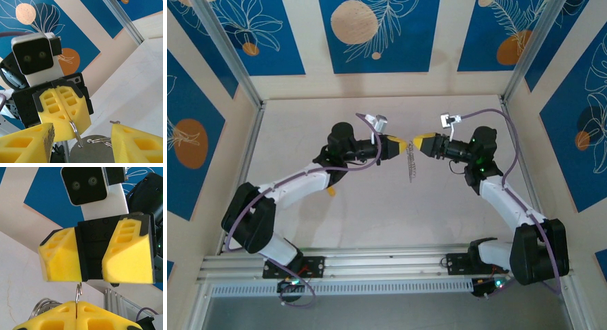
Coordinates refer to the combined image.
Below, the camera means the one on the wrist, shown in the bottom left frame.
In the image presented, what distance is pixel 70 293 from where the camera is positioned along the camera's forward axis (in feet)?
1.822

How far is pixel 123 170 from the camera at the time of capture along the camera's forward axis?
15.2 cm

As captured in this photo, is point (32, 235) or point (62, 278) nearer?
point (62, 278)

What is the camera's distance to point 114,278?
9.6cm

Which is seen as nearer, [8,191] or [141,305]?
[8,191]

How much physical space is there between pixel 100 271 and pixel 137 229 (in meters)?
0.076

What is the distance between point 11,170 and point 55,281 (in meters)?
0.620

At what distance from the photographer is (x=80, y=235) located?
0.169 meters

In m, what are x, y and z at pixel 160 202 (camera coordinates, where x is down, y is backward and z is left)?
(-0.060, -0.215, -0.104)

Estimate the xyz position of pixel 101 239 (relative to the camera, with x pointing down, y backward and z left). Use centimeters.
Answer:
(-0.9, -17.6, -2.1)

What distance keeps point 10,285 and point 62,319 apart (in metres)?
0.424

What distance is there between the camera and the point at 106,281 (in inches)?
3.83

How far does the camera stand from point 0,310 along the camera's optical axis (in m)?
0.369

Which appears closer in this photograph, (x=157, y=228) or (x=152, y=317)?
(x=157, y=228)

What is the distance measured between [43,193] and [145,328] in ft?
1.801

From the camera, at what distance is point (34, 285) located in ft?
1.613

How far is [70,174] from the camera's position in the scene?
0.531 feet

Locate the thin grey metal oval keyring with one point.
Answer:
(78, 294)
